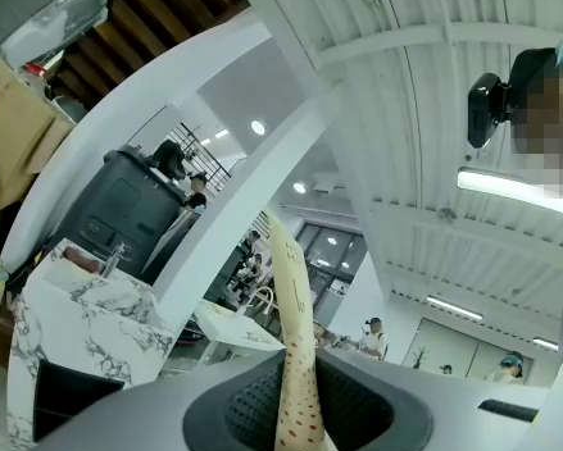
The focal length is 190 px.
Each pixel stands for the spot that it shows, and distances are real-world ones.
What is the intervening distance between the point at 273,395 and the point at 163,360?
0.69 metres

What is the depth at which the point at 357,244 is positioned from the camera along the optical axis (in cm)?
629.4

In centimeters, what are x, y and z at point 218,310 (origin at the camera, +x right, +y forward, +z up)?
(-46.9, 129.7, -61.0)

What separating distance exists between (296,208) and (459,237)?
18.731 ft

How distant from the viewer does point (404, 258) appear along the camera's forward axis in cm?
330.0

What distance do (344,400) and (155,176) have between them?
130.7 cm

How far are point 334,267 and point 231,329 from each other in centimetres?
550.9

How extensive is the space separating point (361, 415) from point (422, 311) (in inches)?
239.44

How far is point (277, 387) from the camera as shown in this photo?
8.0 centimetres

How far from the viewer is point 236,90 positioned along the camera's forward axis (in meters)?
3.70

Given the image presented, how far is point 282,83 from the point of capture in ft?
9.93

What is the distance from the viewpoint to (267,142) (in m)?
1.41

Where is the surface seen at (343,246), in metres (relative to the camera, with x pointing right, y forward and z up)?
(2.138, 6.486, -0.706)

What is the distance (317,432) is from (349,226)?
20.776 feet

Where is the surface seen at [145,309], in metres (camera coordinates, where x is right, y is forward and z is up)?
(-0.589, 0.691, -0.336)

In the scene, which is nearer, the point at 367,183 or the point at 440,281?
the point at 367,183

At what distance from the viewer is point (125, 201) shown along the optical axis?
3.206 feet

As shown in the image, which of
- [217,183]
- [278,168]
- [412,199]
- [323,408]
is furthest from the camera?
[217,183]

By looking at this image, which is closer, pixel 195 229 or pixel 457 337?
pixel 195 229

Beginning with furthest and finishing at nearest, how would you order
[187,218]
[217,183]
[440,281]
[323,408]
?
1. [217,183]
2. [440,281]
3. [187,218]
4. [323,408]

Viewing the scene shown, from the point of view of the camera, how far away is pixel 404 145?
1710 mm

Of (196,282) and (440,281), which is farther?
(440,281)

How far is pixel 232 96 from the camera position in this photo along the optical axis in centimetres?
390.8
